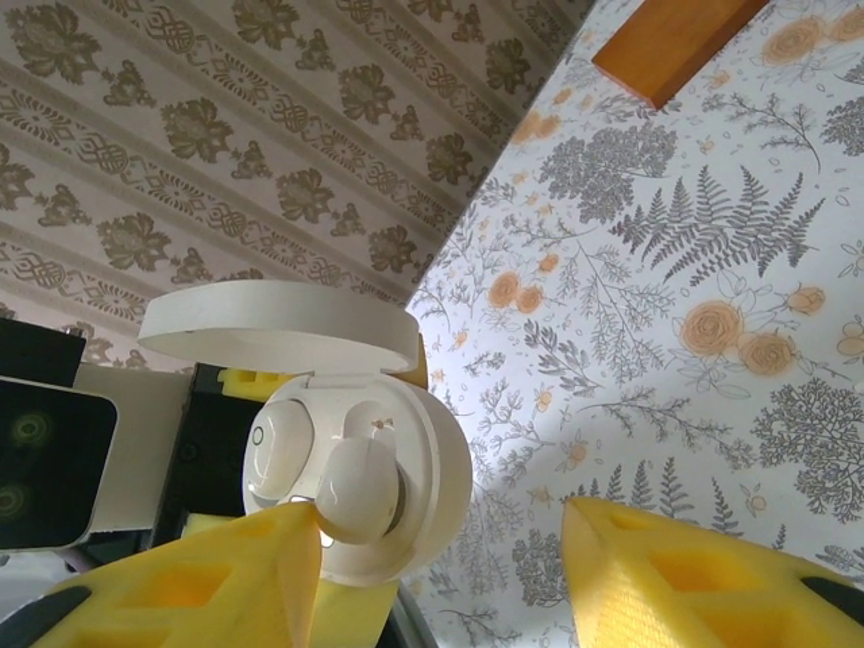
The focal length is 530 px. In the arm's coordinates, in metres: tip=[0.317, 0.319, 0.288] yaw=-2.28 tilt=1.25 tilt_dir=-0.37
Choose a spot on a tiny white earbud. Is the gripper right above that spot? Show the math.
Tiny white earbud: pixel (280, 435)
Going straight down, the gripper lands at: (442, 524)
Error right in the picture ≈ -0.029 m
Error up in the picture ≈ 0.021 m
Picture right, in the arm's axes = (cos(yaw), sin(yaw)) = (cos(-2.28), sin(-2.28)) = (-0.651, -0.759)
Picture up, in the arm's axes = (-sin(yaw), cos(yaw)) = (0.759, -0.651)
Move = error right × picture right + error up × picture up = -0.029 × (-0.651, -0.759) + 0.021 × (0.759, -0.651) = (0.035, 0.008) m
Goal = tip + move = (0.317, 0.319) + (0.035, 0.008) = (0.352, 0.327) m
Length of the move = √(0.035² + 0.008²) = 0.036 m
Lined up (within 0.02 m)? 0.036 ≥ 0.02, so no
